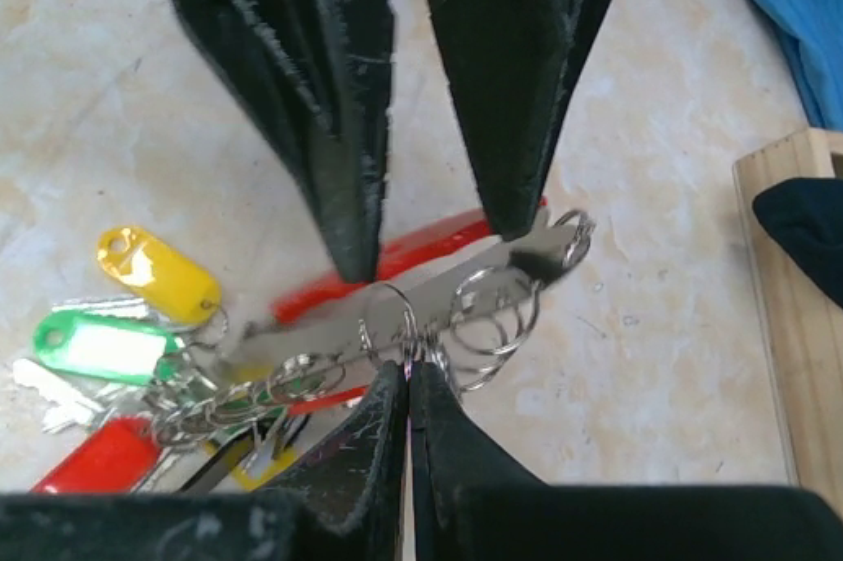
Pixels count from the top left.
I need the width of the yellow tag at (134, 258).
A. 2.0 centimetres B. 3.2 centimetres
A.
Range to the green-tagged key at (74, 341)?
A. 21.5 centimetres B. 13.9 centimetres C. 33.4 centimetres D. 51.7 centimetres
A.
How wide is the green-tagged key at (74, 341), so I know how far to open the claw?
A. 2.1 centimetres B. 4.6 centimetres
A.
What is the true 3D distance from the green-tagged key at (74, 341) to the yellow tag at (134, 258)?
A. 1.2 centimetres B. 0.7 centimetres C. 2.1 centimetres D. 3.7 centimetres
D.
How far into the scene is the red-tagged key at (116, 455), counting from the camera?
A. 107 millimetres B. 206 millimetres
B.
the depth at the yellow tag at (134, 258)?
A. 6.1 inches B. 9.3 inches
B.
